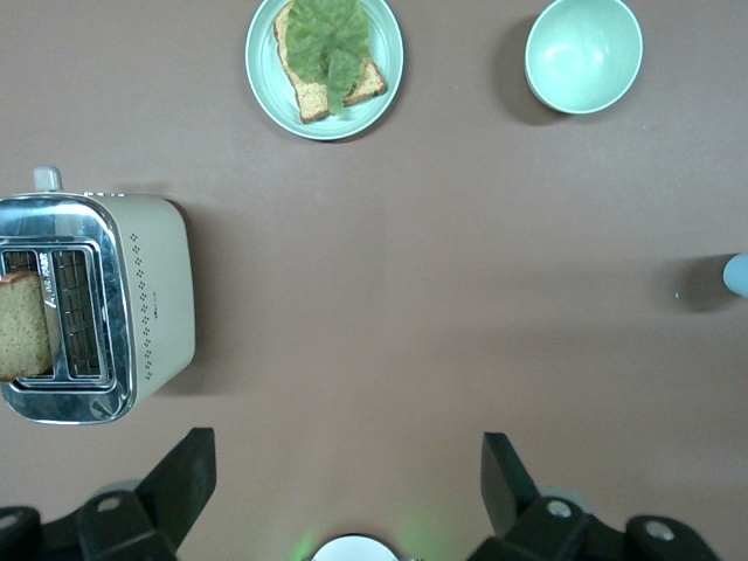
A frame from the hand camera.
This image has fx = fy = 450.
Along the approach axis, how far is the toaster near (108, 254) ahead of the jaws (cm)?
=> Estimated 30 cm.
State whether the toaster near (108, 254) appears left or right of the gripper.
=> I'd say left.
